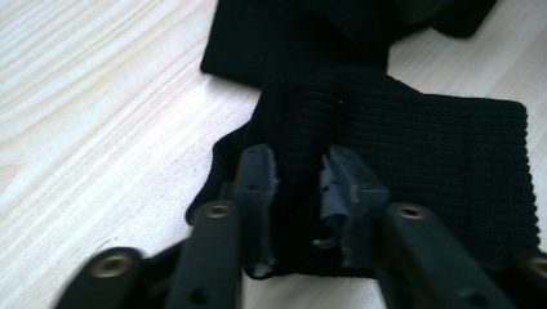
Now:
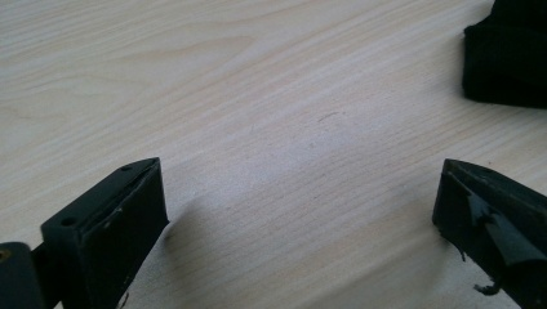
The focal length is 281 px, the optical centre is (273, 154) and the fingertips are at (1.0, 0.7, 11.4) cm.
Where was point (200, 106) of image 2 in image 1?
out of view
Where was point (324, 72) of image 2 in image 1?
[95, 192]
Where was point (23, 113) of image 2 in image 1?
out of view
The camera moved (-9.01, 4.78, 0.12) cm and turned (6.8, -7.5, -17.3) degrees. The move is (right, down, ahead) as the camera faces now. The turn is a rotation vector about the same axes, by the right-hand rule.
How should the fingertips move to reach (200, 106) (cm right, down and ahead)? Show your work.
In image 1: out of view, so can't triangulate
Depth ≈ 12.5 cm
Right of the camera = (x − centre x) × depth ÷ focal length = (200 − 273) × 12.5 ÷ 281 = -3.2 cm
Down from the camera = (y − centre y) × depth ÷ focal length = (106 − 154) × 12.5 ÷ 281 = -2.1 cm
Offset = (right, down, depth) − fingertips = (-3.2, -2.1, 12.5) − (1.0, 0.7, 11.4) = (-4.2, -2.8, 1.1) cm
Between the fingers? no
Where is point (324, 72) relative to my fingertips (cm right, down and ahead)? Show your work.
In image 1: (95, 192)
Lens distortion: small
Without the rotation = (95, 192) rotated by (-6.8, 7.5, 17.3) degrees = (133, 176)
Shift in x = 133 − 324 = -191 px
Pixels from centre = 133 − 273 = -140 px
Depth = (focal length × move right − pixels from centre × move ahead) ÷ shift = (281 × (-9.01) − (-140) × 0.12) ÷ (-191) = (-2531.81 − (-16.8)) ÷ (-191) = -2515.01 ÷ (-191) = 13.2 cm
Right of the camera = (x − centre x) × depth ÷ focal length = (324 − 273) × 13.2 ÷ 281 = 2.4 cm
Down from the camera = (y − centre y) × depth ÷ focal length = (72 − 154) × 13.2 ÷ 281 = -3.9 cm
Offset = (right, down, depth) − fingertips = (2.4, -3.9, 13.2) − (1.0, 0.7, 11.4) = (1.4, -4.6, 1.8) cm
Between the fingers? no
